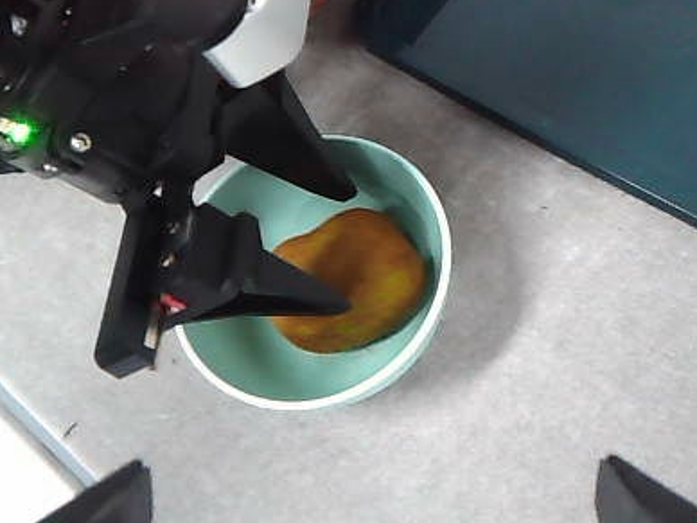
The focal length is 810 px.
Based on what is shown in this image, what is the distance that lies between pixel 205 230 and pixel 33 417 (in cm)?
19.6

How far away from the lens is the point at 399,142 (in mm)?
405

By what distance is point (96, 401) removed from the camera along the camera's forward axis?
39.8 centimetres

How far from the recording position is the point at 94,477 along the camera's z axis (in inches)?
15.10

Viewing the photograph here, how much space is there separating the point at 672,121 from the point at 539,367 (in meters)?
0.128

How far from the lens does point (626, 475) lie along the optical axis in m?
0.110

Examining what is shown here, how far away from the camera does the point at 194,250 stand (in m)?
0.262

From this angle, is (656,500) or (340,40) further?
(340,40)

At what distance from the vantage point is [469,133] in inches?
15.58

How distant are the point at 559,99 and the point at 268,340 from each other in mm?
178

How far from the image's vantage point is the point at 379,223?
35.0 centimetres

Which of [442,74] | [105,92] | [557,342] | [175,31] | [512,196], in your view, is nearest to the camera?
[175,31]

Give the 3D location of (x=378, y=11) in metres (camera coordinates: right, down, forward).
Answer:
(0.016, -0.133, 0.435)

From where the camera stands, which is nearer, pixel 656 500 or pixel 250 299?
pixel 656 500

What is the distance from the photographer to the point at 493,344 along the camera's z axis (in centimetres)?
35.3

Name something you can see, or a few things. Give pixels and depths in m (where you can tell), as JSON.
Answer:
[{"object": "plate", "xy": [665, 42], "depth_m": 0.381}, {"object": "bowl", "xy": [308, 387]}]

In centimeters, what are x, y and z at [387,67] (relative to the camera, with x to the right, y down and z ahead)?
(2.0, -10.1, 42.5)

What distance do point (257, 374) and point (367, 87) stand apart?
0.167 m
